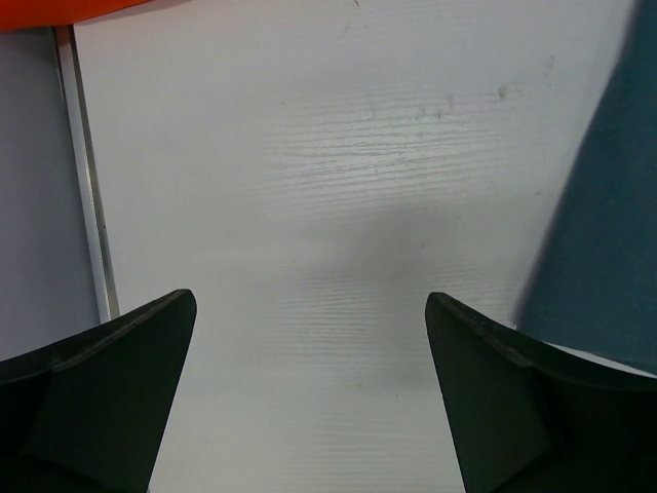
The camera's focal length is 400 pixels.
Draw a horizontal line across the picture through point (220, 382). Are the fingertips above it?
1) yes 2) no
1
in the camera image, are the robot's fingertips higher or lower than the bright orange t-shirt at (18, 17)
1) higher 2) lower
2
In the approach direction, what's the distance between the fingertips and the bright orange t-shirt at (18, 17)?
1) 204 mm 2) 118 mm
1
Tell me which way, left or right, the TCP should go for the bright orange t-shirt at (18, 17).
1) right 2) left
2
